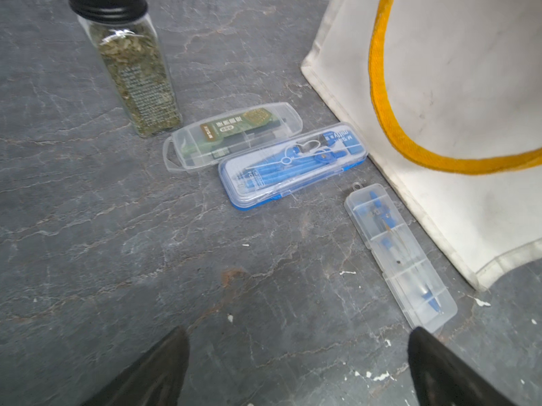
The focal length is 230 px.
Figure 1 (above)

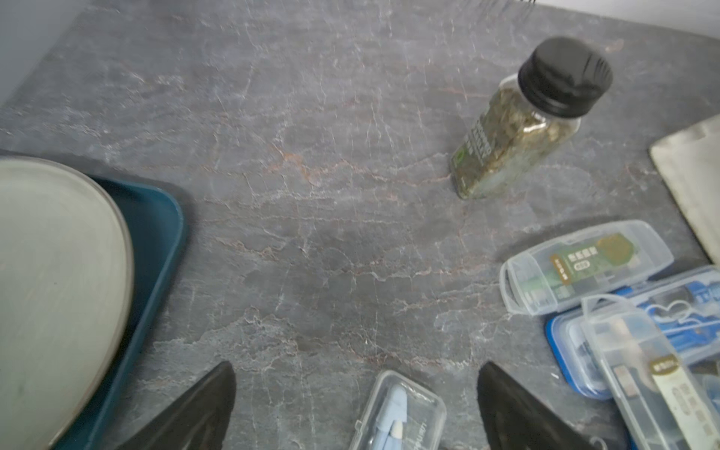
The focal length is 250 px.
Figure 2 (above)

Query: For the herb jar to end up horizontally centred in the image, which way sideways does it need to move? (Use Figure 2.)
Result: left
